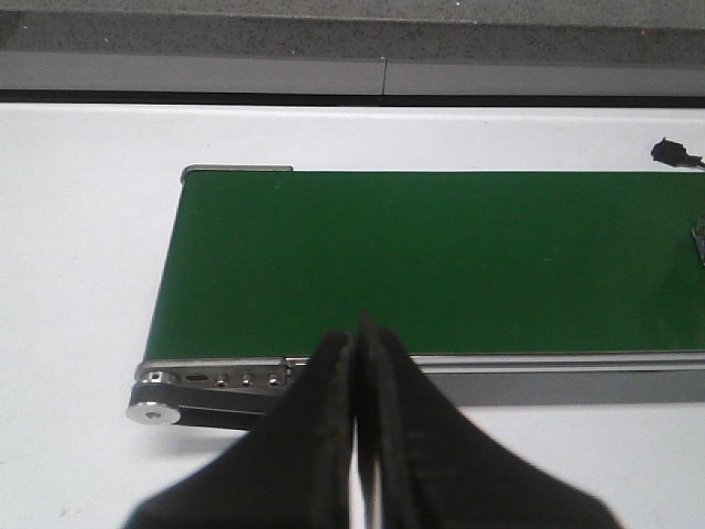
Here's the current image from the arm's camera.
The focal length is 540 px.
Find the distance between the spot at 251,364 and the camera. In millimetres, please. A rough figure will do.

~297 mm

please estimate depth for the spot at 647,33
In millimetres, please. A rough figure will do.

~506 mm

distance from camera to the spot at 328,94? In millimetres, please. A rough figure will do.

~560 mm

